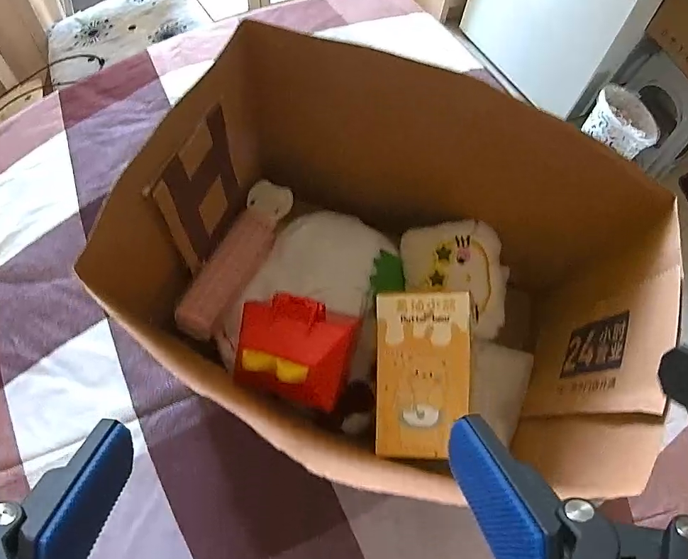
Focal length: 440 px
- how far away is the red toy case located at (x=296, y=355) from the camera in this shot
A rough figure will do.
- In this image, the depth of the red toy case located at (x=296, y=355) is roughly 18cm.
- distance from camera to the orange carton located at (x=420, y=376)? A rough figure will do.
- Relative to the camera, the orange carton located at (x=420, y=376) sits at a depth of 20cm.
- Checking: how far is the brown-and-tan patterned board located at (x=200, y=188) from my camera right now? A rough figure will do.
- The brown-and-tan patterned board located at (x=200, y=188) is at a depth of 19cm.
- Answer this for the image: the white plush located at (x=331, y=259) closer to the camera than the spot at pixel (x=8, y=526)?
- No.
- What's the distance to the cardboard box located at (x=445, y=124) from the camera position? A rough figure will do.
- The distance from the camera to the cardboard box located at (x=445, y=124) is 20cm.
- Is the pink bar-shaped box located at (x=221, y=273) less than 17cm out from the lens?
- No.
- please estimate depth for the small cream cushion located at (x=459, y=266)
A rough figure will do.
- The small cream cushion located at (x=459, y=266) is at a depth of 24cm.
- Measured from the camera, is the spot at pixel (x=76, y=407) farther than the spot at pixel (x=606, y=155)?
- Yes.
